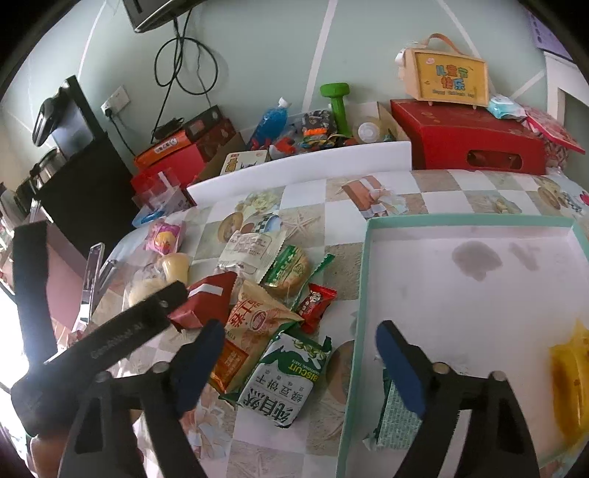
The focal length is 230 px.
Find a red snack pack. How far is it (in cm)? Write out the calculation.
Position in the image: (311, 309)
Opposite edges: (301, 303), (323, 313)
Size in the image = √((323 − 301)² + (313 − 303)²) = 24 px
Real size ≈ 2.1 cm
Distance = focal length × real size ÷ size in the image = 230 × 2.1 ÷ 24 = 20.1 cm
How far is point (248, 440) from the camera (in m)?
0.13
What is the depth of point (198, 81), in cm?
45.9
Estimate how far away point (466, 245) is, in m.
0.18
